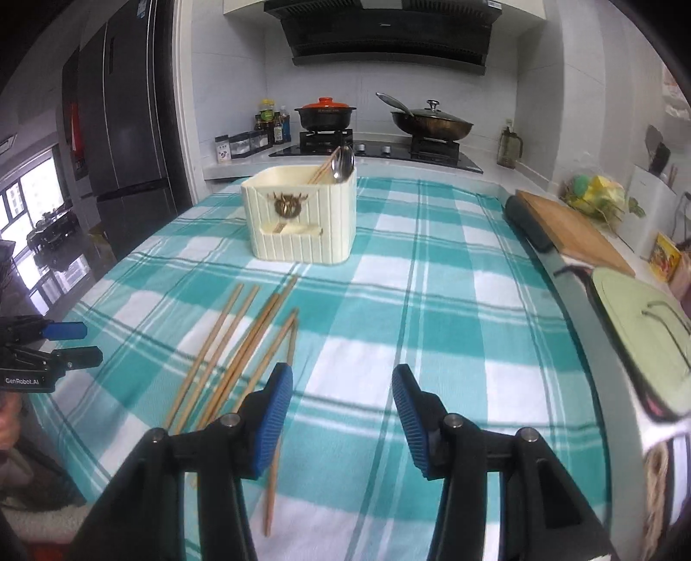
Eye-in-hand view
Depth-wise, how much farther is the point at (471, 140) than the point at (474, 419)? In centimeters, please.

78.8

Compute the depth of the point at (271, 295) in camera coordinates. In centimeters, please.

33.8

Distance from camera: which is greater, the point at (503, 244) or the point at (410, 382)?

point at (503, 244)

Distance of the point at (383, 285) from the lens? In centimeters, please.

35.2

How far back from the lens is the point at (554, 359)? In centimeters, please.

23.9

